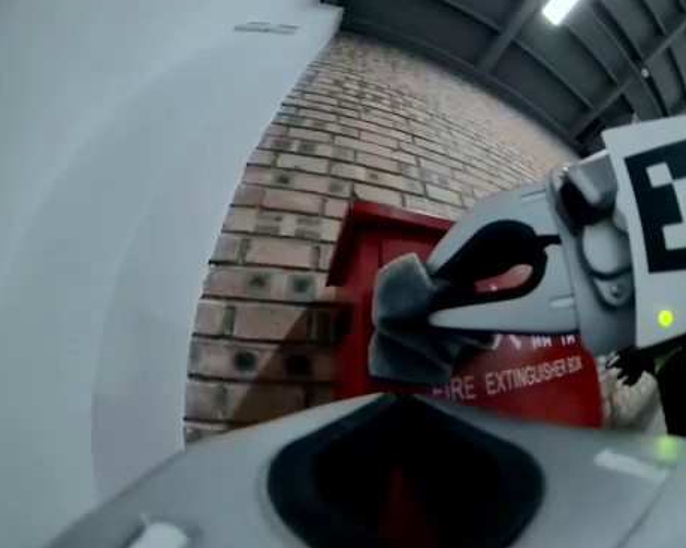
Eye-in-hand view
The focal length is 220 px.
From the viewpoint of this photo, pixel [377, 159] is 55.1 centimetres away.
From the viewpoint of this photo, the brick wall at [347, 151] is 54.1 centimetres away.
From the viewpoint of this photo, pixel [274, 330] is 33.5 centimetres away.
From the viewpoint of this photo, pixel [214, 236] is 37.2 centimetres away.
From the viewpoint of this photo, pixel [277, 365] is 31.4 centimetres away.
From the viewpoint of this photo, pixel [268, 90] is 51.5 centimetres away.
